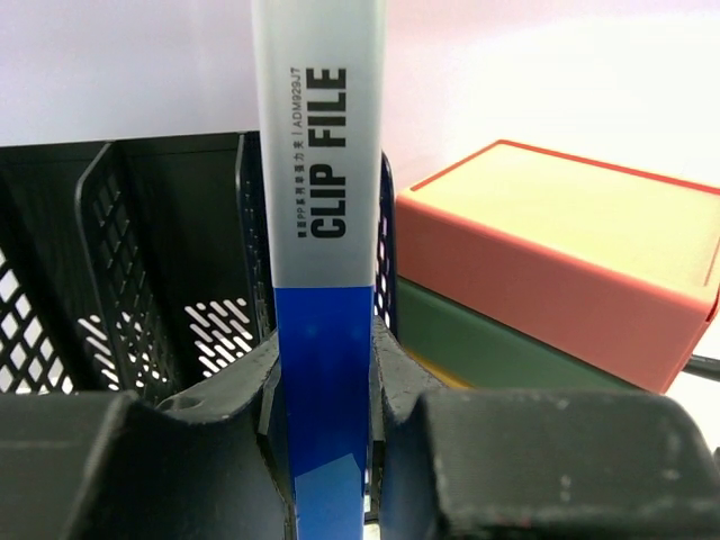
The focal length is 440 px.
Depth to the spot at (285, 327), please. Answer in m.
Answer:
Around 0.088 m.
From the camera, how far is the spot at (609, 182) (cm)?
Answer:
35.2 cm, roughly.
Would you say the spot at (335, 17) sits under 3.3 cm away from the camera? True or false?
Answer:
False
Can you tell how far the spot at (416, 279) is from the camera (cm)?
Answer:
About 34.7 cm from the camera.
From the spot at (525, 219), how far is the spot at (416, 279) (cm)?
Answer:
It's about 9.2 cm.
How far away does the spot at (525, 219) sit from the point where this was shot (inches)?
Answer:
It's roughly 11.8 in from the lens.
